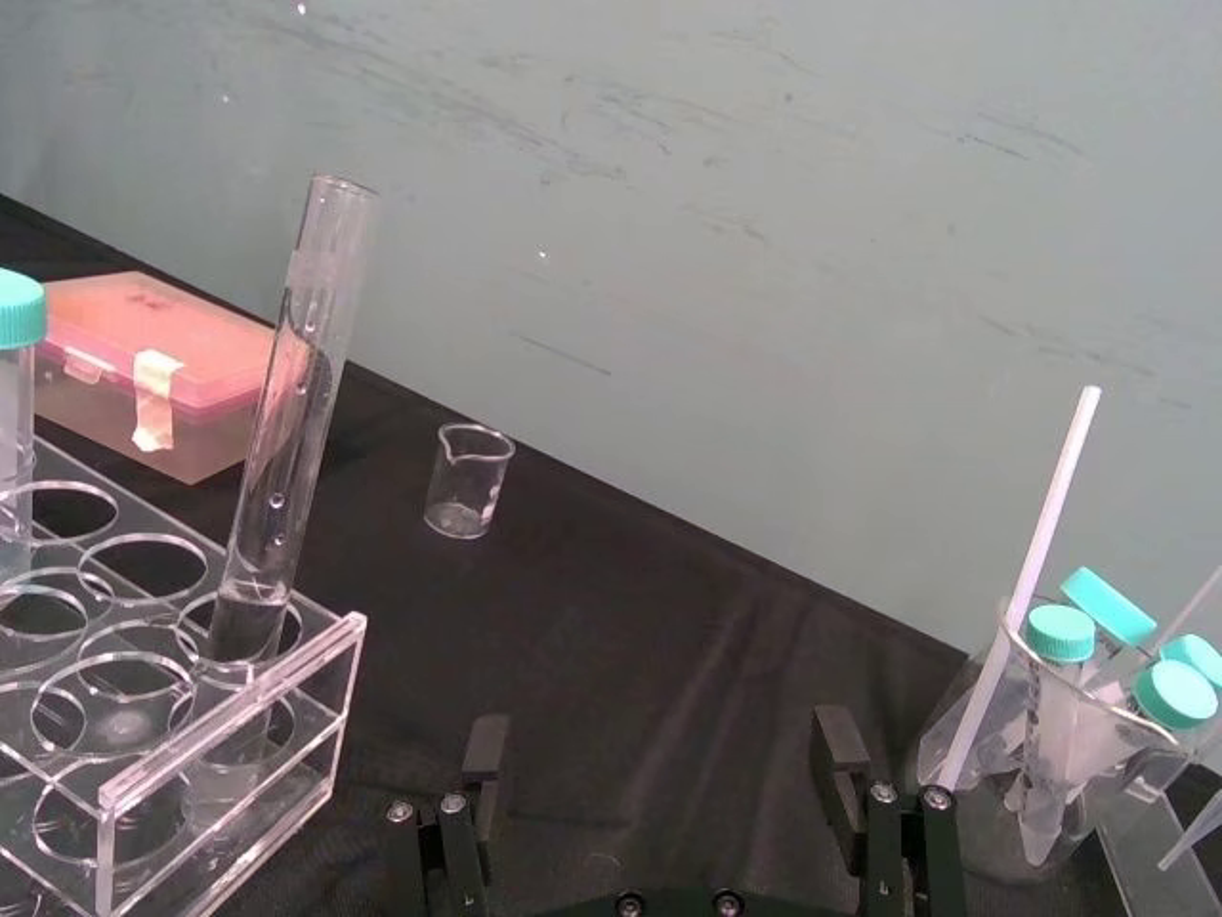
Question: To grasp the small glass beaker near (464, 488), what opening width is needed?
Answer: 35 mm.

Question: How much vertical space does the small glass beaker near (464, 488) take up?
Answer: 49 mm.

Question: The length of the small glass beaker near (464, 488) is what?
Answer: 60 mm.

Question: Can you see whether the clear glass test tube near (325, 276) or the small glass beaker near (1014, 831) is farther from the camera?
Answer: The small glass beaker.

